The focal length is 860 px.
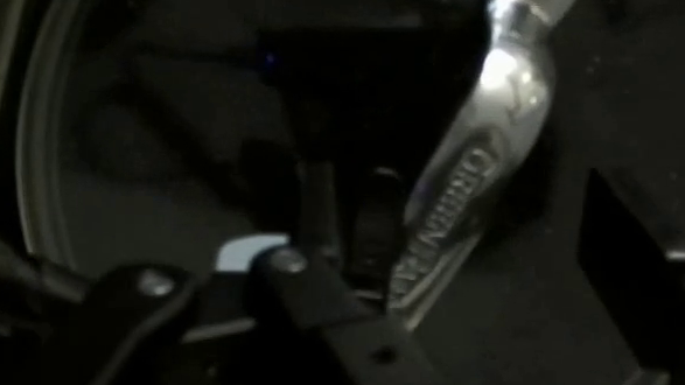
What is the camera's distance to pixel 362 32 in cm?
18.6

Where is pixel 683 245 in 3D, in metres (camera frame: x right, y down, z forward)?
(0.054, 0.008, 0.138)

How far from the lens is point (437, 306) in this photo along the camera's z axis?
8.21 inches

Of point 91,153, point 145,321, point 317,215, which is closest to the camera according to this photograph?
point 145,321

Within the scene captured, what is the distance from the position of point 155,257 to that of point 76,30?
0.055m

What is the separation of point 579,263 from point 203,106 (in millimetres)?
90

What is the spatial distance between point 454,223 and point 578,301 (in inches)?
2.53

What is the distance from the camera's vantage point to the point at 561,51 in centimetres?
19.1

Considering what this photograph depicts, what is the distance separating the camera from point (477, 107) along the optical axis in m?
0.155

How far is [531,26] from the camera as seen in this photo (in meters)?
0.168

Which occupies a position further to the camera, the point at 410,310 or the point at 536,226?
the point at 536,226

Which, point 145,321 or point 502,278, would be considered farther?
point 502,278

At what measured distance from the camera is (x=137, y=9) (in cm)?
18.3

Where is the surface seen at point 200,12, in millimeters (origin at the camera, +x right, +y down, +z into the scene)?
(-31, -39, 184)

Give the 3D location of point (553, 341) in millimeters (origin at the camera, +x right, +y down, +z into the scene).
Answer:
(51, 36, 212)

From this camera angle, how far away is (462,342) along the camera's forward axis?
0.692ft

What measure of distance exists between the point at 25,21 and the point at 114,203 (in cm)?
4.7

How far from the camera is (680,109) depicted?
197mm

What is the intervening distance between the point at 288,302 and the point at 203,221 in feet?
0.282

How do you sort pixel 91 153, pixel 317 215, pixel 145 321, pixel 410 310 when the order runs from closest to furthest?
pixel 145 321 → pixel 317 215 → pixel 410 310 → pixel 91 153

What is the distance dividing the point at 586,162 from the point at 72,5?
121 millimetres

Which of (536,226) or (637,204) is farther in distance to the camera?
(536,226)

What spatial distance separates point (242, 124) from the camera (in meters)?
0.191
